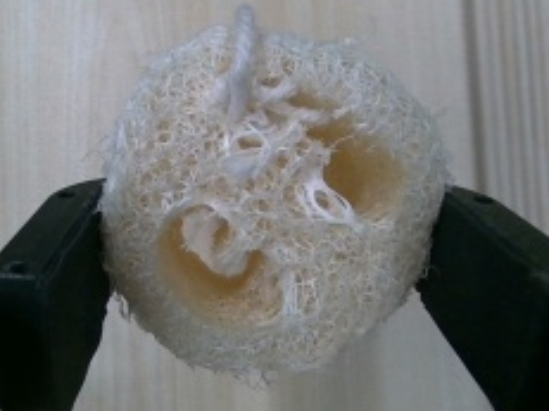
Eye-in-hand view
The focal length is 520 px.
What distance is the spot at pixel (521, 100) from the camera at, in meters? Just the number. 0.212
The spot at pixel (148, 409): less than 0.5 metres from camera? yes
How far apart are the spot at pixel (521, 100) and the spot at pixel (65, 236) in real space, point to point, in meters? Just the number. 0.193
